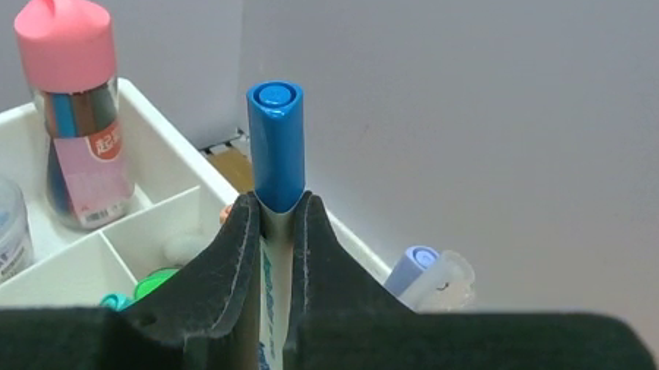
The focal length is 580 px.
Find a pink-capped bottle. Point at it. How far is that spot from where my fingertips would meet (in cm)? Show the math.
Where the fingertips would meet: at (282, 209), depth ≈ 14.9 cm
Pink-capped bottle: at (62, 28), depth ≈ 25.2 cm
Forward = object depth - fingertip depth = 25.2 - 14.9 = 10.3 cm
Right of the fingertips ≈ -10.1 cm
Down from the fingertips ≈ -6.6 cm
Straight-line distance = √(forward² + right² + down²) = √(10.3² + (-10.1)² + (-6.6)²) = 15.9 cm
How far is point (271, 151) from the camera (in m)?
0.127
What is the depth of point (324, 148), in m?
0.633
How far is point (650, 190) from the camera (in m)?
0.356
